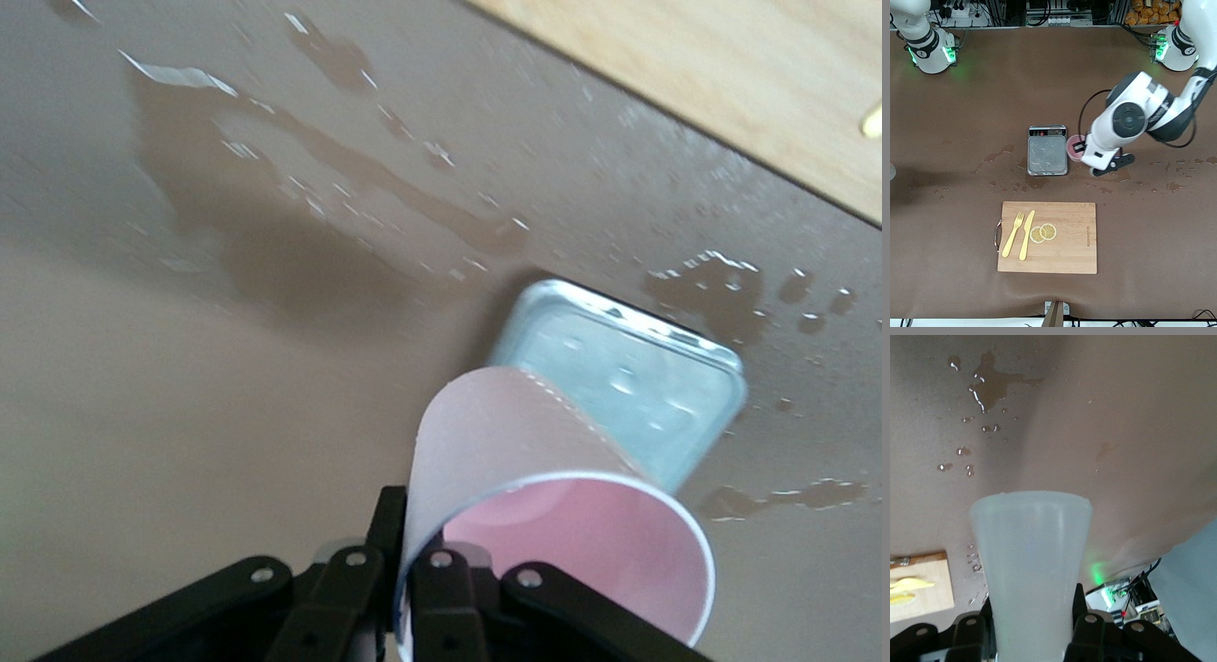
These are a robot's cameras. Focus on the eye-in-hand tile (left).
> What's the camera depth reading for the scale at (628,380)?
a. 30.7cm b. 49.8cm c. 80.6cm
a
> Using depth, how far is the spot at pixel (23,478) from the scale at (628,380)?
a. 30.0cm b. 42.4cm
b
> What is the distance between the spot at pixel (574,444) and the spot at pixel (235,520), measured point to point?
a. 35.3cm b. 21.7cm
a
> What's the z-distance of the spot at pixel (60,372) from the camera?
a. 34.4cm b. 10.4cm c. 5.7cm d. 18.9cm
a
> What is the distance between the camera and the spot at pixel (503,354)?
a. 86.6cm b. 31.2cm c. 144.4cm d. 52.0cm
b
